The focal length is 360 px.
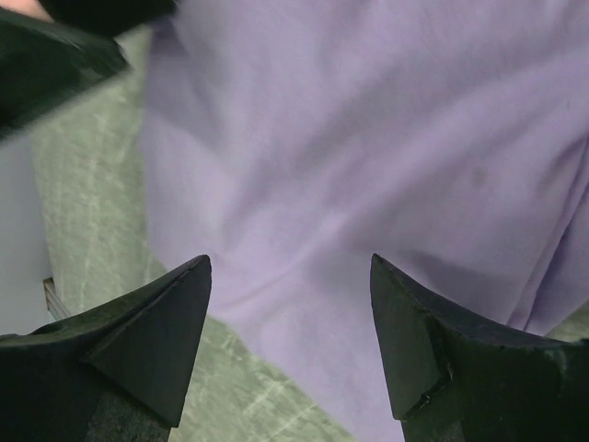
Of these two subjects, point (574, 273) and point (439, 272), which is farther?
point (439, 272)

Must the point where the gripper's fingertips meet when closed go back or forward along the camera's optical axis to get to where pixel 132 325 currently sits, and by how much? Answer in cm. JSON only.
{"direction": "back", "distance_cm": 6.9}

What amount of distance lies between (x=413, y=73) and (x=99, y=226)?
1.397 ft

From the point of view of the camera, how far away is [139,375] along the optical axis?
0.084 metres

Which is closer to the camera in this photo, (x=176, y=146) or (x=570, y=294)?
(x=570, y=294)

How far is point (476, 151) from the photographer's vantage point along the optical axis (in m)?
0.143

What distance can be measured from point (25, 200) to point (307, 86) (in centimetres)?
66.5

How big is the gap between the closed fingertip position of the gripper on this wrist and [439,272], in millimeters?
64

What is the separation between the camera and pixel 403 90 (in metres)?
0.159

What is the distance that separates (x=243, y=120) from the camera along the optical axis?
0.226 m

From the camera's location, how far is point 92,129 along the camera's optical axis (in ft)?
1.287

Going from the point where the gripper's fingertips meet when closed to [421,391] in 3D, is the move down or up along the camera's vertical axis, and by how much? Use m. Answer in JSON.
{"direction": "down", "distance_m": 0.021}

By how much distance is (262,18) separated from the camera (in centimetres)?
20.2

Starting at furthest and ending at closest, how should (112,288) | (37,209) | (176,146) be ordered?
(37,209) > (112,288) > (176,146)

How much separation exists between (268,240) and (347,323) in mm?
71

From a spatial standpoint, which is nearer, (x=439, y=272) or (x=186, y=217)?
(x=439, y=272)

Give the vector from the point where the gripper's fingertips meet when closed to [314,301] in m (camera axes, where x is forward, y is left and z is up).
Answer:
(0.069, -0.013, -0.031)

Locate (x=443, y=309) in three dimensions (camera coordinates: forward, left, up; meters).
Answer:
(0.088, -0.035, -0.022)

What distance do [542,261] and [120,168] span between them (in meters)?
0.370

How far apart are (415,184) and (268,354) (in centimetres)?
16.0

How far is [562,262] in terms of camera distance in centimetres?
12.8

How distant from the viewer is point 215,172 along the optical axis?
10.09 inches

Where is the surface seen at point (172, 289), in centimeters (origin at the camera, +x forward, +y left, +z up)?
(10.4, 3.7, -2.0)

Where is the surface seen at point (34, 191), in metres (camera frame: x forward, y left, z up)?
(0.637, 0.476, 0.050)

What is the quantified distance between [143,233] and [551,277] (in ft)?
1.149

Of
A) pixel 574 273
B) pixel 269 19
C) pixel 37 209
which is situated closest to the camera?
pixel 574 273

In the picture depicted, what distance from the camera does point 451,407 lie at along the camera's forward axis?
6.7 cm
